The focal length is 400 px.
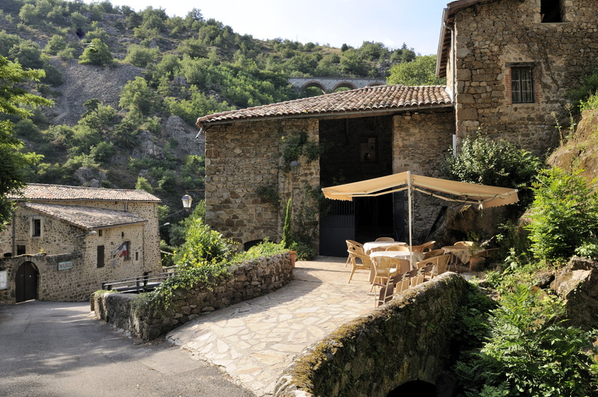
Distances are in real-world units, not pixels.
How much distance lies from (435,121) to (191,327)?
9058mm

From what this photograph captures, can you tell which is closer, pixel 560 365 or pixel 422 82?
pixel 560 365

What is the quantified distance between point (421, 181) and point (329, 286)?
2797 millimetres

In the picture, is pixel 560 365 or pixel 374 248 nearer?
pixel 560 365

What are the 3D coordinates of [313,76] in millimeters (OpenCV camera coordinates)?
(2386, -19802, 65750)

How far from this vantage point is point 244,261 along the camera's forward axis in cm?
782

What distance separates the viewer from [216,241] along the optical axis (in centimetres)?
815

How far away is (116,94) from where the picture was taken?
58439 mm

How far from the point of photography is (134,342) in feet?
22.3

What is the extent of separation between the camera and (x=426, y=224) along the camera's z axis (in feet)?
39.3

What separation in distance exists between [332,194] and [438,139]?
5.02m

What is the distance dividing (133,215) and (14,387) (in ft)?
67.3

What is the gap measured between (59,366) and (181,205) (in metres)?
38.5

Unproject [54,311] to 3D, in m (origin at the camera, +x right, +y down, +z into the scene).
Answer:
(-8.24, 3.80, 13.61)

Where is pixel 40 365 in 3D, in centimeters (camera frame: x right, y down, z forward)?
(-369, 238, 577)

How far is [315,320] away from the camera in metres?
6.12

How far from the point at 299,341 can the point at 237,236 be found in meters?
8.05

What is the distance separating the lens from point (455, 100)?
35.9 ft

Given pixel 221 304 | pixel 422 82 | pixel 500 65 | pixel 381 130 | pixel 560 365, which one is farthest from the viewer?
pixel 422 82

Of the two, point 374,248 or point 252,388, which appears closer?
point 252,388

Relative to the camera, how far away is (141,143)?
159 ft

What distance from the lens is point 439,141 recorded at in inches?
469

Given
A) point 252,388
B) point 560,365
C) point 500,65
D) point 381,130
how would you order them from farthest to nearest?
point 381,130, point 500,65, point 560,365, point 252,388
